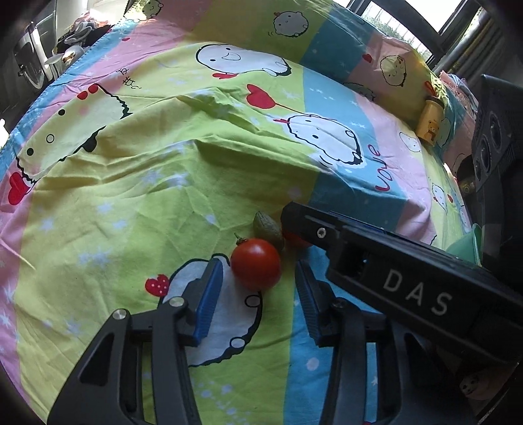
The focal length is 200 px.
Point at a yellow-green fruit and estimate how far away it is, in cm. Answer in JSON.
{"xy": [265, 228], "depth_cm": 13.6}
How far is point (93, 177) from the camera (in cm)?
11.6
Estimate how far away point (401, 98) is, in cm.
36.7
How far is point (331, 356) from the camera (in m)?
0.12
